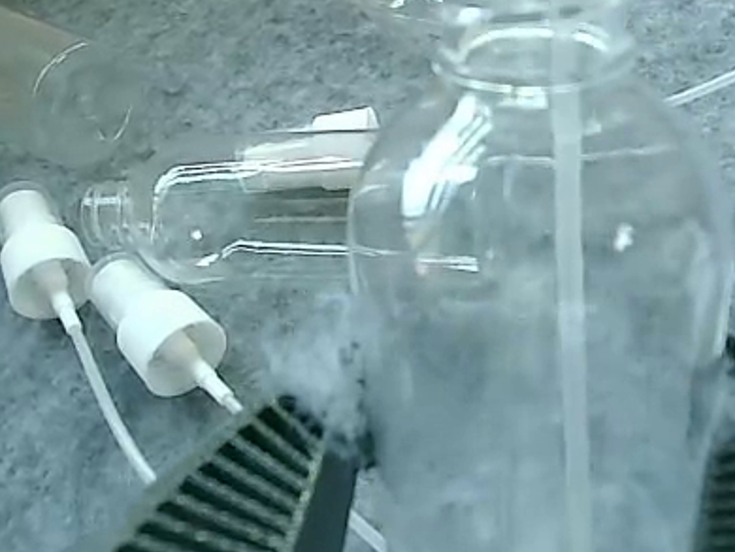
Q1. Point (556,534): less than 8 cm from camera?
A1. No

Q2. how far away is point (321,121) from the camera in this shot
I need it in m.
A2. About 0.251 m from the camera.

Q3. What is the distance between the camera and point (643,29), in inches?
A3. Close to 10.4 in.

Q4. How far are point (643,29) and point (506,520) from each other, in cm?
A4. 19.9 cm or so.

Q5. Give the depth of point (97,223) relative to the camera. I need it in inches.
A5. Estimated at 10.5 in.

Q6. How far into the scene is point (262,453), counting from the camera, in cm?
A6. 10.7 cm.

